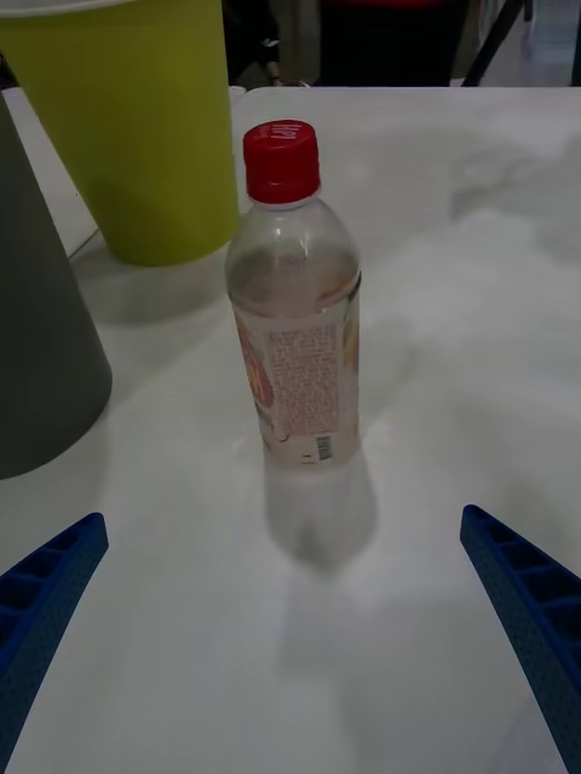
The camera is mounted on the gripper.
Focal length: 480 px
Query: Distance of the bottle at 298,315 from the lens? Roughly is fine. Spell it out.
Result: two hundred nineteen millimetres
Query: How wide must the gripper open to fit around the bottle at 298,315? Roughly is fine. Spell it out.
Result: sixty-three millimetres
